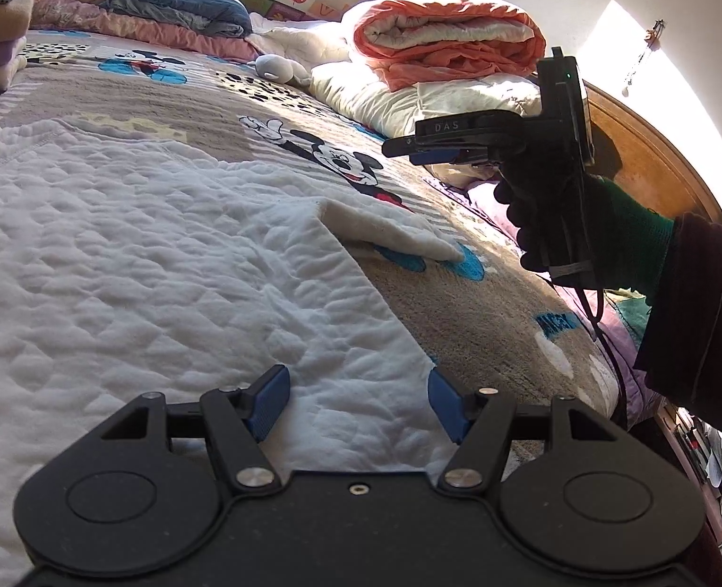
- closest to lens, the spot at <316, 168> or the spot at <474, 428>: The spot at <474, 428>
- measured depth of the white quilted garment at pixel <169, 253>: 163 millimeters
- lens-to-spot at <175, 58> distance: 646 millimeters
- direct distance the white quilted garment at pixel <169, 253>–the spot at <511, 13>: 1052 millimeters
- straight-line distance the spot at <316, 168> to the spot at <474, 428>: 391 millimeters
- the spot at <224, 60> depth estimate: 900 millimeters
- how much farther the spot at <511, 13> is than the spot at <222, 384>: 550 millimeters
